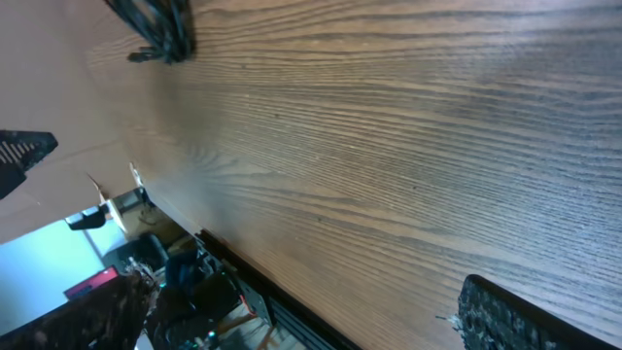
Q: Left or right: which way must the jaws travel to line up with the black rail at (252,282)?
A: left
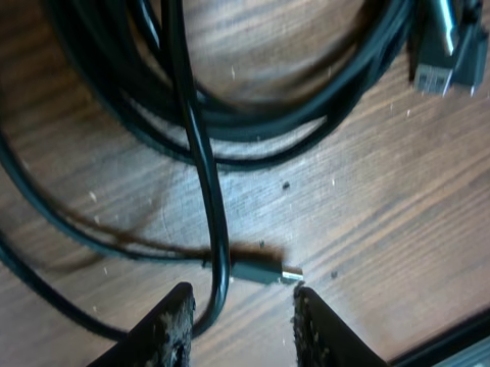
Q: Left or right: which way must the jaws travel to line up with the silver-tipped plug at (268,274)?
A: right
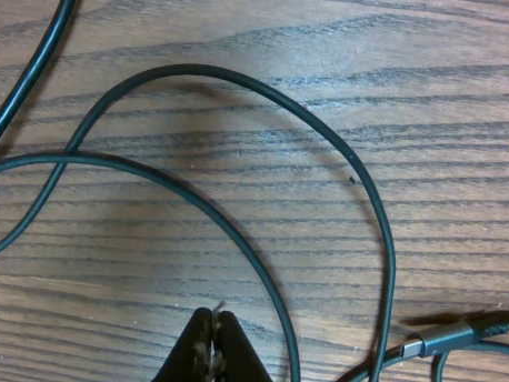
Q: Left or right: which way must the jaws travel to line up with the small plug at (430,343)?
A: right
